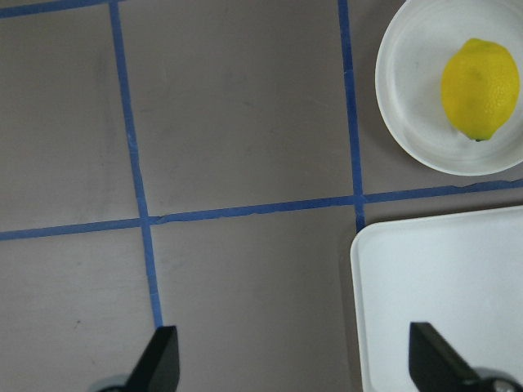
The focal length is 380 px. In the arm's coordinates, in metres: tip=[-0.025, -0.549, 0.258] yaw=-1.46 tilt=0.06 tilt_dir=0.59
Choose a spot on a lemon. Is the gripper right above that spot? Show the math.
Lemon: at (480, 81)
Going straight down, the gripper lands at: (281, 233)
Offset right in the image ≈ 0.177 m
Offset up in the image ≈ 0.143 m
Image right, in the arm's axes = (cos(yaw), sin(yaw)) = (cos(-1.46), sin(-1.46)) = (0.111, -0.994)
Image up, in the arm's axes = (-sin(yaw), cos(yaw)) = (0.994, 0.111)
Move = offset right × image right + offset up × image up = 0.177 × (0.111, -0.994) + 0.143 × (0.994, 0.111) = (0.162, -0.160) m
Target = tip + move = (-0.025, -0.549) + (0.162, -0.160) = (0.137, -0.709) m
Length of the move = √(0.162² + (-0.160)²) = 0.228 m
Lined up (within 0.02 m)? 0.228 ≥ 0.02, so no
